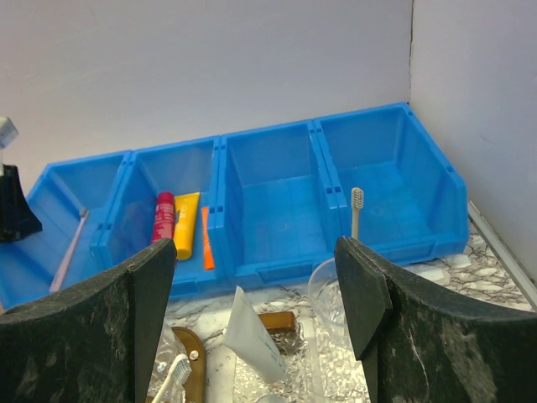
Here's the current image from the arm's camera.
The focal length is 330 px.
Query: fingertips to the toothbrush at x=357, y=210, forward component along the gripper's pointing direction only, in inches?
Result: Still 5.4 inches.
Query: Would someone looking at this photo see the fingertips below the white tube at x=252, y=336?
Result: No.
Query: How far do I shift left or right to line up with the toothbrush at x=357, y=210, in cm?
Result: I'd say 10.2 centimeters right.
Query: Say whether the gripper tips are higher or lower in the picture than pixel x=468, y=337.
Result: The gripper tips are higher in the picture.
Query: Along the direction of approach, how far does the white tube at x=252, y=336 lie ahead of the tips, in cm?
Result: It's 1.4 centimeters.
